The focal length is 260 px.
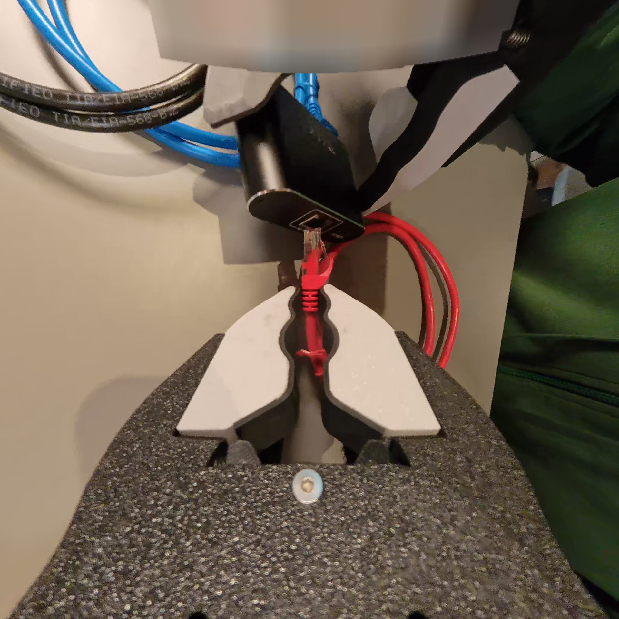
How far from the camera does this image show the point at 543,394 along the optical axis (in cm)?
23.2

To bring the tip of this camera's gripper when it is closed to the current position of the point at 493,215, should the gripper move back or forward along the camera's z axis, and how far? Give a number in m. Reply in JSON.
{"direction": "forward", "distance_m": 0.113}

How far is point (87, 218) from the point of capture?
0.113 metres

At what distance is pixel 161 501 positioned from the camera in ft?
0.155

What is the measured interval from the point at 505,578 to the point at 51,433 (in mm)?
149

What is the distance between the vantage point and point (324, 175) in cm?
11.6

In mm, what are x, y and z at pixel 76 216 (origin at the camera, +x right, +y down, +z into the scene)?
(-100, -40, 112)

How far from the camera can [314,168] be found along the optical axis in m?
0.111

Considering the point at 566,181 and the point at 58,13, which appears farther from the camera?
the point at 566,181

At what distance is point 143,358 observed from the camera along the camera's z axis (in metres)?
0.120

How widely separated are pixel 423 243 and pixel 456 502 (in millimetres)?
182

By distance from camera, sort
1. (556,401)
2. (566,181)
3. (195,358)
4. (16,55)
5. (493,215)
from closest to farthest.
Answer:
1. (195,358)
2. (16,55)
3. (556,401)
4. (493,215)
5. (566,181)

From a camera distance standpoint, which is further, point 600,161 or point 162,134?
point 600,161

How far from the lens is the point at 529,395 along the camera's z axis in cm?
24.0

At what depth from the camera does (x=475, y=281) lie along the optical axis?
239mm

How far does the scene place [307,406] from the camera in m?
0.157

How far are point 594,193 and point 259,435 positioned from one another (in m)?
0.368

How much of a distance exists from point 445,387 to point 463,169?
24.4 cm

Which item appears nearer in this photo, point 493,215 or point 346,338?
point 346,338

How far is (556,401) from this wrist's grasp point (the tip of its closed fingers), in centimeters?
24.4

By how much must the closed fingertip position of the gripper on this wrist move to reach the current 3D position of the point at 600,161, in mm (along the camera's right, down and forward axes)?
(312, -149, 134)

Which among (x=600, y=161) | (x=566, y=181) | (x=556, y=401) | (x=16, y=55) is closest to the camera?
(x=16, y=55)

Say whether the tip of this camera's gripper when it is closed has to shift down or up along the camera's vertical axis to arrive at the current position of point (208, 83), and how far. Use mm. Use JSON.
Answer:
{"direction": "up", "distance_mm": 66}

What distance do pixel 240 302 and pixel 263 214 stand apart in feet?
0.177

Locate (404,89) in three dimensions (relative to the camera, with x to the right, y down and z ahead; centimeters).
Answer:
(5.1, -11.9, 14.0)

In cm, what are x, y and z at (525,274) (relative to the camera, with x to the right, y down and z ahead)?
(22.1, -3.6, 26.6)

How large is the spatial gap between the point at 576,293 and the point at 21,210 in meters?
0.370
